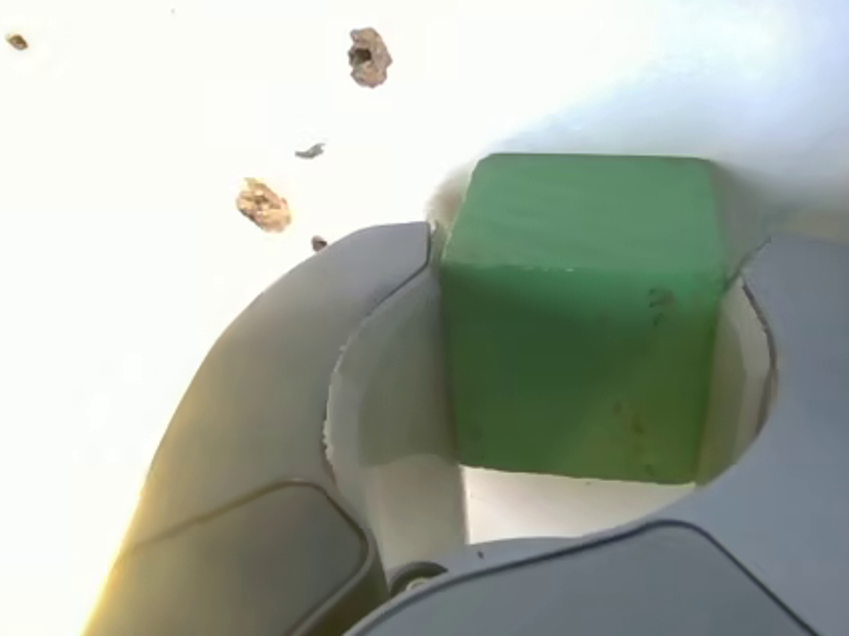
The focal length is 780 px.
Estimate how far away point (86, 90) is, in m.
0.152
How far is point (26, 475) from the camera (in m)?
0.227
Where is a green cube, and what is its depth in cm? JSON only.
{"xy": [584, 266], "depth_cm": 10.5}
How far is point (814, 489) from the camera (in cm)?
6.5
